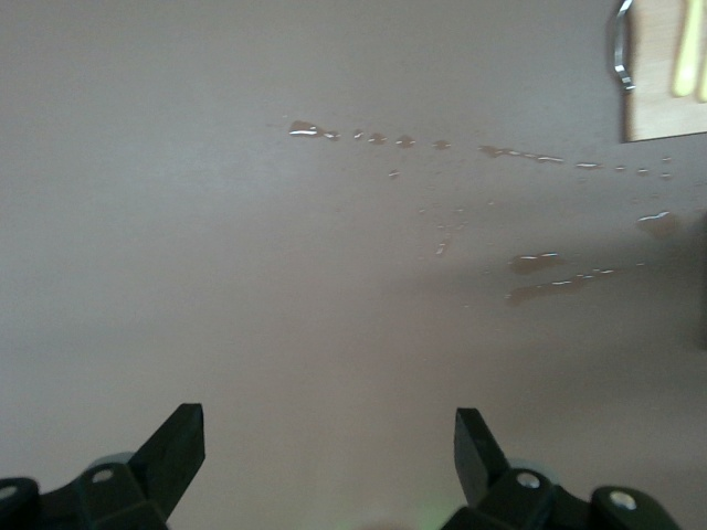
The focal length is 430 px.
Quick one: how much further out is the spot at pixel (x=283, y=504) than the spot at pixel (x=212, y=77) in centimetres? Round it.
13 centimeters
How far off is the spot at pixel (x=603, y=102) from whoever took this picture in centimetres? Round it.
54 centimeters
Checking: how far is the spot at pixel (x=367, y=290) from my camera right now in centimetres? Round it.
60 centimeters
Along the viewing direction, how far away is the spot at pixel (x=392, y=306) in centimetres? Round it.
60 centimeters
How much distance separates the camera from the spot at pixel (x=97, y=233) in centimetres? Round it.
59 centimeters
